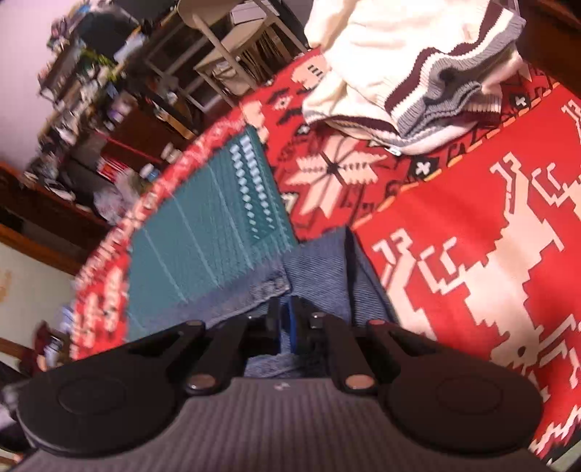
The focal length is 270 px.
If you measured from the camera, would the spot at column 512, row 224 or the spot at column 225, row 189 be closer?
The spot at column 512, row 224
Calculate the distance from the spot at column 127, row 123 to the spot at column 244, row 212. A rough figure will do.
Around 181 cm
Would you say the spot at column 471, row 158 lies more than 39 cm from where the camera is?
No
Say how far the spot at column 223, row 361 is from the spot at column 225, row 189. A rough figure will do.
Around 28 cm
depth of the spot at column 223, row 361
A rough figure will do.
Around 6 cm
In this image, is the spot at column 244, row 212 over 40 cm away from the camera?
No
